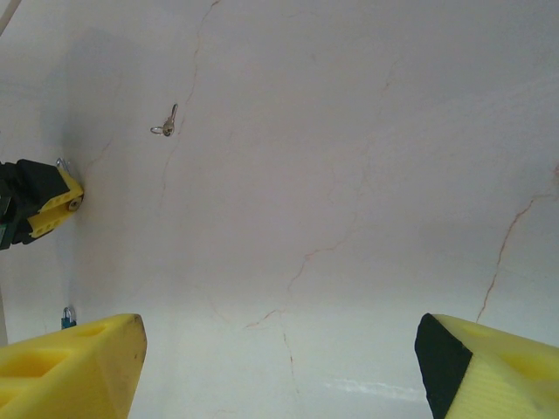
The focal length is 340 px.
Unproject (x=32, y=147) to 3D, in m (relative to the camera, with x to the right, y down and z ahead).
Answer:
(-0.370, -0.093, 0.513)

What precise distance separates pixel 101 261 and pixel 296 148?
29.5 centimetres

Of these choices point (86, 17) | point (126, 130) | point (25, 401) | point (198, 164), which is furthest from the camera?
point (86, 17)

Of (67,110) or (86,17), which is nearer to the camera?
(86,17)

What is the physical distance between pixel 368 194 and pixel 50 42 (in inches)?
19.26

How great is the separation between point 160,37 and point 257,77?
13.0 cm

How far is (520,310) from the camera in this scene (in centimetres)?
16.1

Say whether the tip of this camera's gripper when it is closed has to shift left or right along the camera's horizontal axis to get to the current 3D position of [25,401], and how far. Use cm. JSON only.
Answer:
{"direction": "left", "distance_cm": 4.2}

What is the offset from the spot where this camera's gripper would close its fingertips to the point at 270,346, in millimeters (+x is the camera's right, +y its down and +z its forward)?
(-7, 68, 160)

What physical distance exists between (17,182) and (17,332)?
0.402 m

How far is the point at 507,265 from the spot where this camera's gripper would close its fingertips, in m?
0.129

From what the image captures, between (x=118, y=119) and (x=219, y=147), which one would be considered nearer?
(x=219, y=147)

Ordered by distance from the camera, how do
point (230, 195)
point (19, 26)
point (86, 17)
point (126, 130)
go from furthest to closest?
point (19, 26) > point (86, 17) > point (126, 130) > point (230, 195)

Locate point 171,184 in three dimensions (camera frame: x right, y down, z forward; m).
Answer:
(-0.097, -0.023, 0.314)

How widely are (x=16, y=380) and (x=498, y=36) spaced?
21.3cm

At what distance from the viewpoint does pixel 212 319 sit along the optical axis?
29.0 cm

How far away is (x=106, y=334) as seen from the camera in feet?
0.253

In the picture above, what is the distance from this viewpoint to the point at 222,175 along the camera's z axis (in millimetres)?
274

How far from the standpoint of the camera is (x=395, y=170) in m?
0.193

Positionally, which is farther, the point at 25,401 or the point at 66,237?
the point at 66,237

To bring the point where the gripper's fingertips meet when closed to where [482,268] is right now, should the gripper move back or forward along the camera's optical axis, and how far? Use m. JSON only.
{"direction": "forward", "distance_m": 0.076}

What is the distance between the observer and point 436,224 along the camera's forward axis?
0.595 feet

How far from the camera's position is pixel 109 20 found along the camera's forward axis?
14.35 inches

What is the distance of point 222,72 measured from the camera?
0.882 feet

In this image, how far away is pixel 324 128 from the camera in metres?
0.218

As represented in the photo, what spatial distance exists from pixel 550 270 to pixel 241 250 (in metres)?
0.189

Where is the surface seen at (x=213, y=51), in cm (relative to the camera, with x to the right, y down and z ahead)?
(-5.1, -12.7, 27.3)
